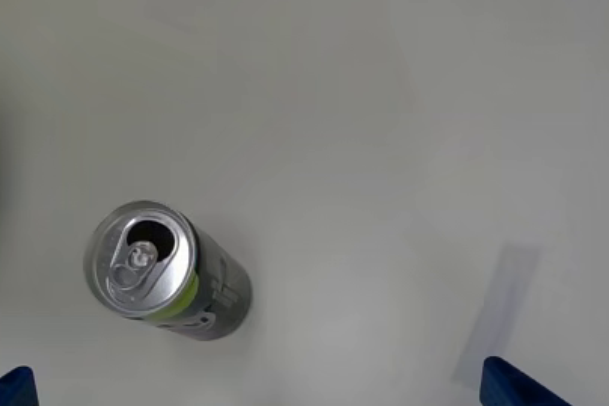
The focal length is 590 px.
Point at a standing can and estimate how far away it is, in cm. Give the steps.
Location: (162, 270)
Endpoints: (152, 325), (188, 219)
Apparent size = √((188 − 152)² + (325 − 219)²) = 112 px
Actual size ≈ 4.9 cm
Distance = focal length × actual size ÷ apparent size = 590 × 4.9 ÷ 112 = 25.8 cm
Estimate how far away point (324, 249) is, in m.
0.346
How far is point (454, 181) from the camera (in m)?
0.341
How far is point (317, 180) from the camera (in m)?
0.359
